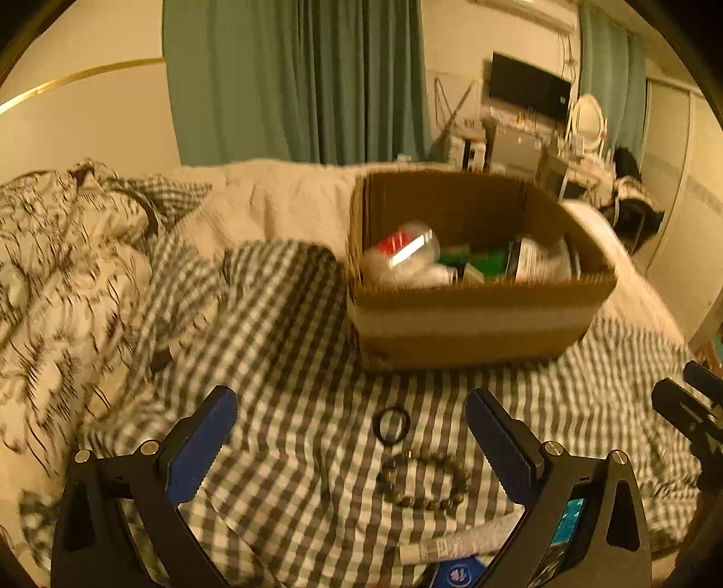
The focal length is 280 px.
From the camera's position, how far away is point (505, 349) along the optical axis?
229 mm

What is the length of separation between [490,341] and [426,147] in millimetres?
1971

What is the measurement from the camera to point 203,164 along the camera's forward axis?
82.4 centimetres

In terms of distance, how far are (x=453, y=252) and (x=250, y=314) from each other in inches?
11.34

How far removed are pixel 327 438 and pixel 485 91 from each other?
2286 mm

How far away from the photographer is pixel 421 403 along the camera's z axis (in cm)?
25.2

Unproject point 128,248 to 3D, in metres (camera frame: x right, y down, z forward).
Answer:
(-0.252, -0.069, 0.234)

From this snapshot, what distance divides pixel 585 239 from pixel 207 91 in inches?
47.24

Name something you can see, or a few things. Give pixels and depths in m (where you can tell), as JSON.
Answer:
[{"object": "small black elastic ring", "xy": [391, 425]}, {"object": "open brown cardboard box", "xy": [474, 317], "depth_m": 0.194}, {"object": "grey-and-white checked cloth", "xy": [280, 344], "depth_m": 0.276}]

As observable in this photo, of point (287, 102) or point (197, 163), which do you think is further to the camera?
point (287, 102)

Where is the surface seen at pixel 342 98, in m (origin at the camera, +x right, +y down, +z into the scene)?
(-0.059, -1.450, 1.515)

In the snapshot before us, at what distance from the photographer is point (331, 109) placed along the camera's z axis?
1.605 meters

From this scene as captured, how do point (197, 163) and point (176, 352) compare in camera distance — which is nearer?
point (176, 352)

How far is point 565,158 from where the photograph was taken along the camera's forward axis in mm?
1322

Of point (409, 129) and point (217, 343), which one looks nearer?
point (217, 343)

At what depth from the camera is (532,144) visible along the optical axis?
133.0cm

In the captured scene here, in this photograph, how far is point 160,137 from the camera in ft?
1.872

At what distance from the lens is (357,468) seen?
0.211m
